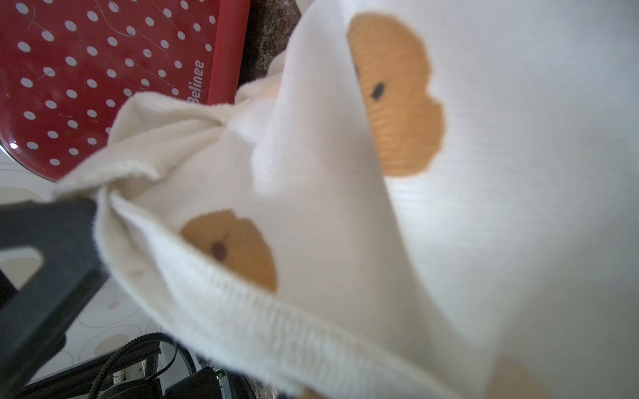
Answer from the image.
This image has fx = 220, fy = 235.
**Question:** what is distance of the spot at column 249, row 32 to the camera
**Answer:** 262 mm.

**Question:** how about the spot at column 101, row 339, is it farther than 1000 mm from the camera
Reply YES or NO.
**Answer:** NO.

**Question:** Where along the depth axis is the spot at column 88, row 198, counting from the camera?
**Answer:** 61 mm.

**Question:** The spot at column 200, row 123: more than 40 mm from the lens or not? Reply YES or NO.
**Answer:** YES.

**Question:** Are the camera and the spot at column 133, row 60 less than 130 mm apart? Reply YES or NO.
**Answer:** NO.

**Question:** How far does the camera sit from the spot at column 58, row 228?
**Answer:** 58 mm.

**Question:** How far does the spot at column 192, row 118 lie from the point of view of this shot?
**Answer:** 82 mm.

